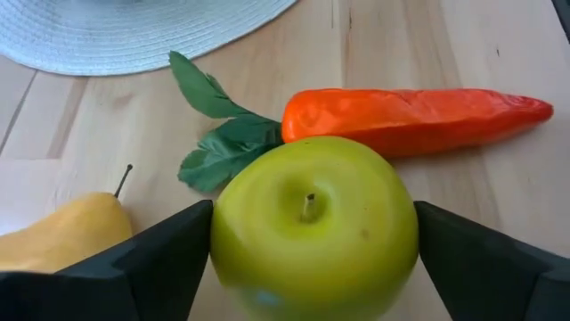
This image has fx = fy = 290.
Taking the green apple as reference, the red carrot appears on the right side in the photo.
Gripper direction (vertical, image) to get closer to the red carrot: up.
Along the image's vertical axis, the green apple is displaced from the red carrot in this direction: down.
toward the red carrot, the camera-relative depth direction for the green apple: farther
